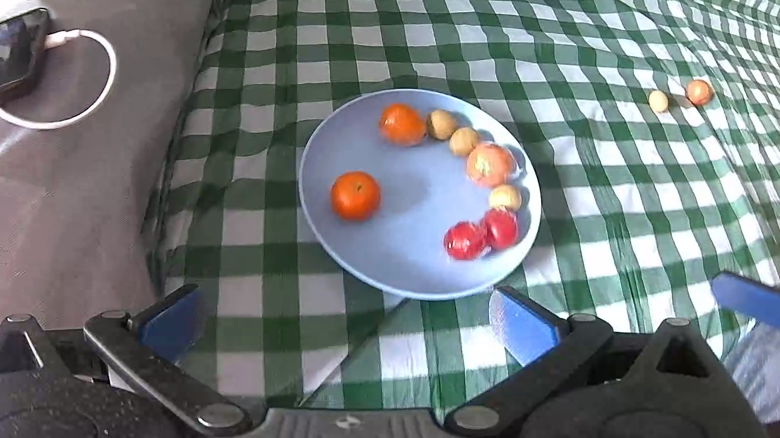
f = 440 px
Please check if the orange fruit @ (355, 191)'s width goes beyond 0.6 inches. Yes
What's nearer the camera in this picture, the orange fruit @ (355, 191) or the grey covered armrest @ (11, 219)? grey covered armrest
